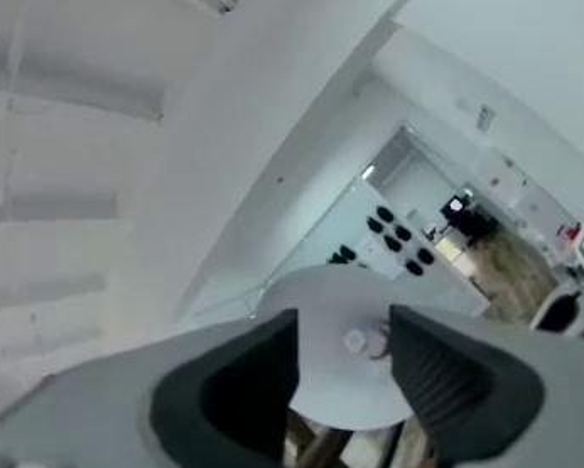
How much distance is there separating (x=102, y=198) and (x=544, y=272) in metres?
5.772

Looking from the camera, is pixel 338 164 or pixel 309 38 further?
pixel 338 164

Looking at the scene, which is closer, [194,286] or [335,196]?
[194,286]

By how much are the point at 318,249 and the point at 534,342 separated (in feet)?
13.766

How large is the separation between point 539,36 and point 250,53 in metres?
2.002

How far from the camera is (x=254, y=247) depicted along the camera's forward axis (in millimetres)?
4717

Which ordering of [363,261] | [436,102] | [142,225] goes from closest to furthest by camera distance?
[436,102] → [142,225] → [363,261]

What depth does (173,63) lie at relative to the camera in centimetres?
226.9

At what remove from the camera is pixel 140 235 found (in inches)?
121.99

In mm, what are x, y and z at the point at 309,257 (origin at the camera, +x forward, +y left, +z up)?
(4349, -293, -402)

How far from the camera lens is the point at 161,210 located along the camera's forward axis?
271.2 cm

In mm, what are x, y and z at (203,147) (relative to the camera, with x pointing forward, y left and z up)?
(2160, 801, 734)

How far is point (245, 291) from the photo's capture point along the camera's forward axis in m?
4.658

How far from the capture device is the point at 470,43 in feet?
3.115

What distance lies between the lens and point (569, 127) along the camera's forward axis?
77.1cm

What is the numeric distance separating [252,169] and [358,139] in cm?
233.1

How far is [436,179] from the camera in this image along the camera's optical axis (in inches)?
146.40

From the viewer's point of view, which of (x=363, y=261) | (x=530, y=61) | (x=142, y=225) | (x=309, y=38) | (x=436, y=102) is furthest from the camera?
(x=363, y=261)

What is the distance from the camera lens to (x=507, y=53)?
2.774ft

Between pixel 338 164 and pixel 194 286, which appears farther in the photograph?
pixel 338 164

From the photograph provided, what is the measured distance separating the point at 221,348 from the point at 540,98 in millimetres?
1638

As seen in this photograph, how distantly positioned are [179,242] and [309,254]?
2.299 metres

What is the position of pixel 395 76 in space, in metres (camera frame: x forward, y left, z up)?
(2.463, -1.186, 1.828)
